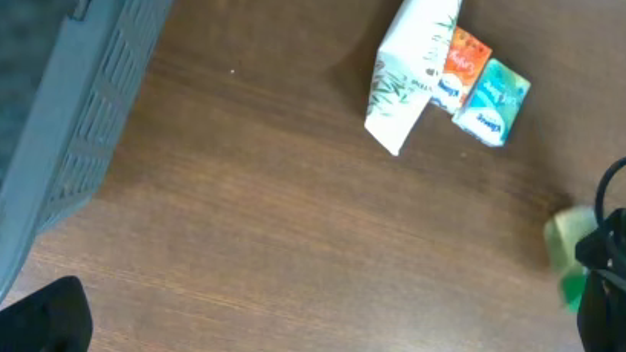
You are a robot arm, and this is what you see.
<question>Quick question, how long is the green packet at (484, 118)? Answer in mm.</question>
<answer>about 77mm</answer>
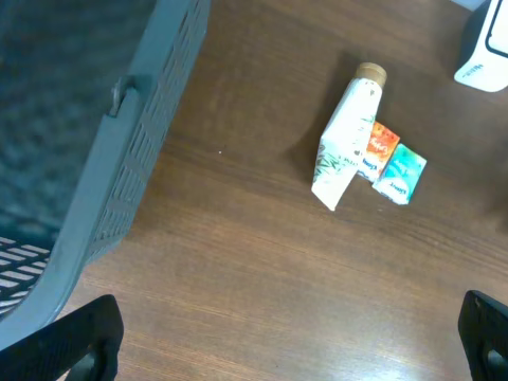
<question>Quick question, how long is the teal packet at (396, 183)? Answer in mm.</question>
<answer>about 77mm</answer>
